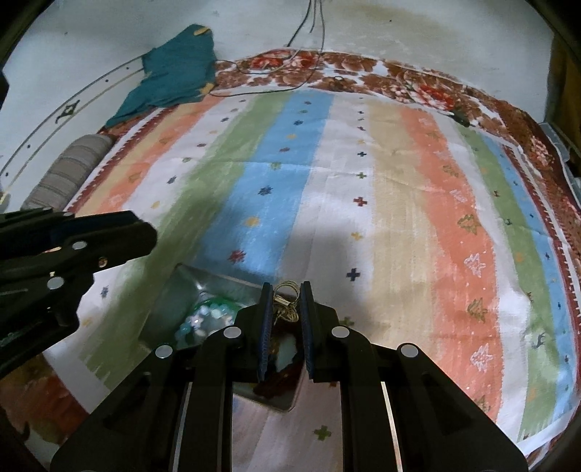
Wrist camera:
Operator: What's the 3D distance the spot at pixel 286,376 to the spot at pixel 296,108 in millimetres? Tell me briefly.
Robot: Roughly 560 mm in a straight line.
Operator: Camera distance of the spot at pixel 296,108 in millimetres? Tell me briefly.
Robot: About 500 mm from the camera.
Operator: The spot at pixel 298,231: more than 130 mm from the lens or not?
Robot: yes
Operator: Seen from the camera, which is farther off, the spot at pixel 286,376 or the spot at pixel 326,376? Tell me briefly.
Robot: The spot at pixel 286,376 is deeper.
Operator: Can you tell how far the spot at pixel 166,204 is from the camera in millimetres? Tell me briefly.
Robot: 328 mm, roughly.
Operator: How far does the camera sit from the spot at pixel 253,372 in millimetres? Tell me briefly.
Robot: It's roughly 64 mm from the lens.
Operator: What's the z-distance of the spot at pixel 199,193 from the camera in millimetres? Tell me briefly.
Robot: 337 mm from the camera.
